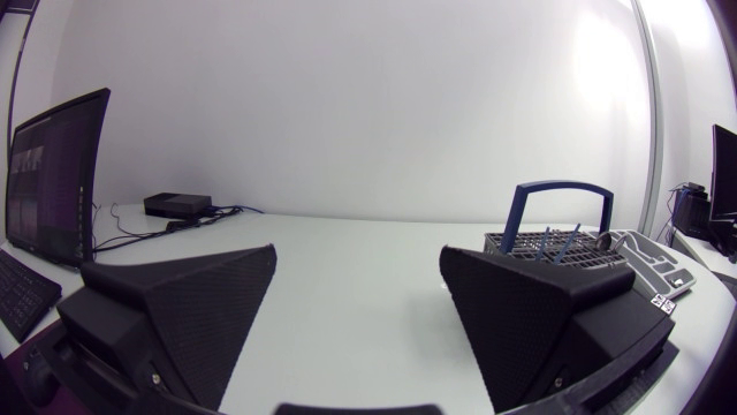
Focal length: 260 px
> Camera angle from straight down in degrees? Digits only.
75
